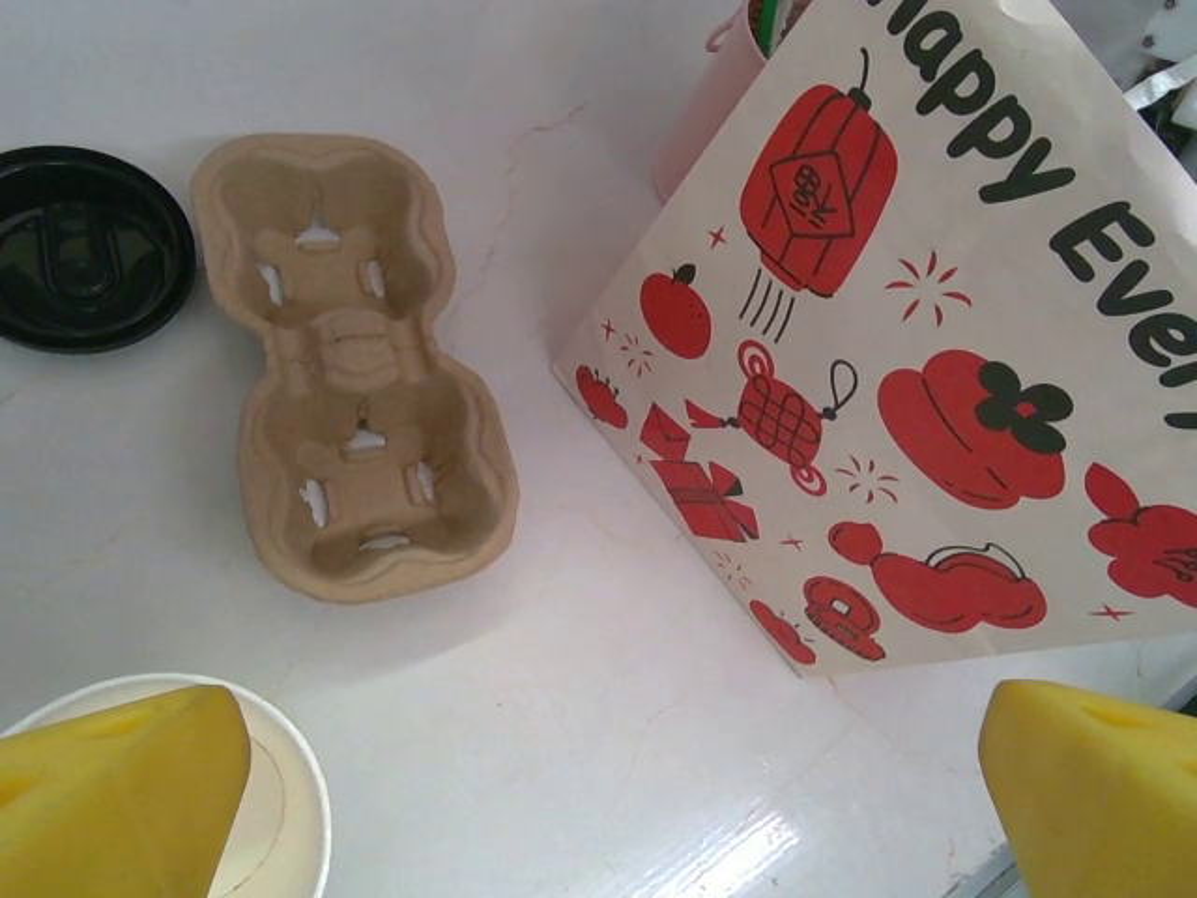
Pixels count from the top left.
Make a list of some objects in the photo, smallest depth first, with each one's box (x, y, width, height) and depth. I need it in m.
paper bag: [555, 0, 642, 674], 0.228 m
white paper bowl: [2, 674, 329, 224], 0.268 m
black plastic lid: [0, 146, 196, 208], 0.316 m
brown cardboard cup carrier: [193, 135, 325, 469], 0.335 m
pink cup: [653, 2, 114, 198], 0.368 m

